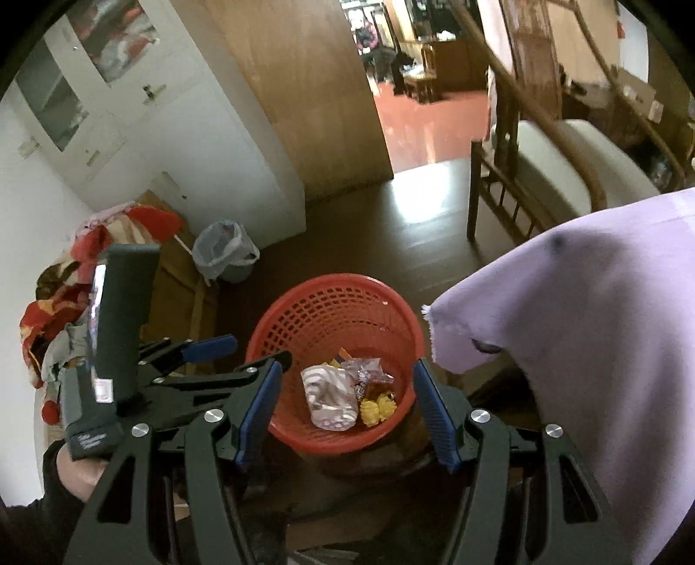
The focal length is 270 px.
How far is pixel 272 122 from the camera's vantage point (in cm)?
104.8

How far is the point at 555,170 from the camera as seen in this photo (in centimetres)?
40.5

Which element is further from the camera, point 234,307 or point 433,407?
point 234,307

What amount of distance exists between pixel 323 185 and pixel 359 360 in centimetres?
126.1

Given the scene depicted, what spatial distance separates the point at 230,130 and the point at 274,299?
69.1cm

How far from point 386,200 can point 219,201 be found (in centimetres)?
77.7

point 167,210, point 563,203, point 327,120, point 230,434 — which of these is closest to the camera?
point 230,434

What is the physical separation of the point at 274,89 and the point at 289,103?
0.108m

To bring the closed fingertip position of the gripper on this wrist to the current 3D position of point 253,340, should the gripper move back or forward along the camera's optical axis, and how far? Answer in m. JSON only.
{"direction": "forward", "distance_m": 0.188}

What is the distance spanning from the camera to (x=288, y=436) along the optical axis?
0.247 meters

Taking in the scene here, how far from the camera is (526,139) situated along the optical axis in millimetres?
472

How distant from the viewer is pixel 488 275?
12.1 centimetres

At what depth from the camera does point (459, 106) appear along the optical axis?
6.186ft

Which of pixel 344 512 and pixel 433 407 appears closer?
pixel 433 407

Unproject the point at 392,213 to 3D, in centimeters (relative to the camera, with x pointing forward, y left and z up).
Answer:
(117.5, -19.6, 38.0)

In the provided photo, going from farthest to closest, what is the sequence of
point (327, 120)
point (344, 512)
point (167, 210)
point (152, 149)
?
point (327, 120) > point (167, 210) > point (152, 149) > point (344, 512)

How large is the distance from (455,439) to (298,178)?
1455mm

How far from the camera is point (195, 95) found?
0.590 meters

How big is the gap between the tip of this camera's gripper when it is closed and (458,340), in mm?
113

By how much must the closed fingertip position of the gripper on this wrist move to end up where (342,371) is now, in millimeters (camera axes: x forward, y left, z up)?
(231, 10, -67)

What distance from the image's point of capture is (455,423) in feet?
0.251

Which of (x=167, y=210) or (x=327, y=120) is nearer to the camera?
(x=167, y=210)

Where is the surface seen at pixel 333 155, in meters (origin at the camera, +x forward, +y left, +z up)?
(1.268, 0.083, 0.739)

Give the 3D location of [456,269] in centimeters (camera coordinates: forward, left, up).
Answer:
(91.8, -39.0, 9.7)

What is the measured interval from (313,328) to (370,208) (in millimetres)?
988

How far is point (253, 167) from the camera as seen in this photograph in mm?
899

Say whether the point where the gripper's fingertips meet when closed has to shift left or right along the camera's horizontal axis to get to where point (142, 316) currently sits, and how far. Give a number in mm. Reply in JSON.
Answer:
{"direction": "left", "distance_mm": 100}
